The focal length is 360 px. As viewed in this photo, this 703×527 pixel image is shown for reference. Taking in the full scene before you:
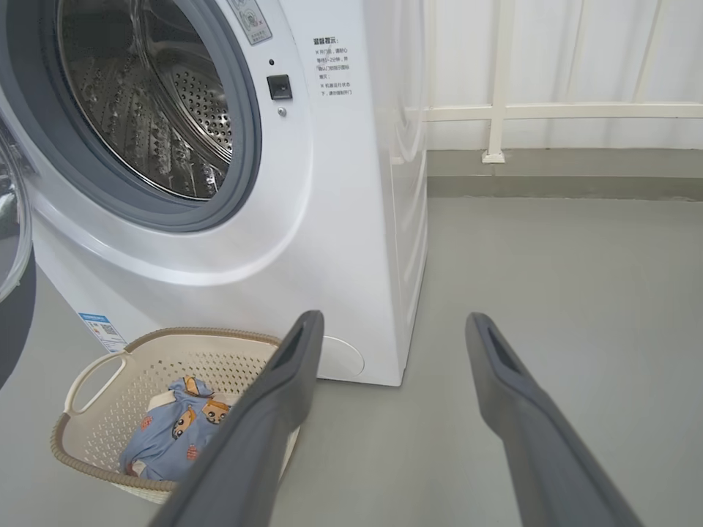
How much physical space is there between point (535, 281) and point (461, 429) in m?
0.38

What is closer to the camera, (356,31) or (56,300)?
(356,31)

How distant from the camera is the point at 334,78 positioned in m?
0.31

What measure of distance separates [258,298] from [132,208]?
0.20 meters

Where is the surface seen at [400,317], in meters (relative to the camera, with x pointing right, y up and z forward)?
(0.071, -0.077, 0.513)

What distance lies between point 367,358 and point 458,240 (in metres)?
0.49

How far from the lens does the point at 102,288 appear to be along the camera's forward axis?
1.953ft

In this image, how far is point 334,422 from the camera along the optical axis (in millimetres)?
546

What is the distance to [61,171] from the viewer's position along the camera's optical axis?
48.4cm

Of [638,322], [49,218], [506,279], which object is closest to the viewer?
[49,218]

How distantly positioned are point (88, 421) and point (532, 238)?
911mm

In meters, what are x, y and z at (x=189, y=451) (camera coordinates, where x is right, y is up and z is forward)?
(-0.201, -0.235, 0.467)

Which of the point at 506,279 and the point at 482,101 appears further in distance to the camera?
the point at 482,101

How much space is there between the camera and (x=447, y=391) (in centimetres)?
55.8

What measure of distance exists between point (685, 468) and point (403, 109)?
0.57 m

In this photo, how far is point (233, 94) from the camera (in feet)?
1.18

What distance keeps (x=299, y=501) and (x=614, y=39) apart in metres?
1.24

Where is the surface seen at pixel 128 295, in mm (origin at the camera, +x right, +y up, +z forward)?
(-342, -49, 586)

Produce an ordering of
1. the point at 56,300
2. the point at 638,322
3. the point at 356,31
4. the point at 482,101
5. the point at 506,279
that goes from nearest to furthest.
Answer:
the point at 356,31 < the point at 638,322 < the point at 506,279 < the point at 56,300 < the point at 482,101

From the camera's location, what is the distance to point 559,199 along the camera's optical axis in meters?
1.00

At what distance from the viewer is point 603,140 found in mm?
1090

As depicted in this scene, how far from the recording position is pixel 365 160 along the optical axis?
1.143 ft

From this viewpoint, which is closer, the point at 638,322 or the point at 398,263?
the point at 398,263
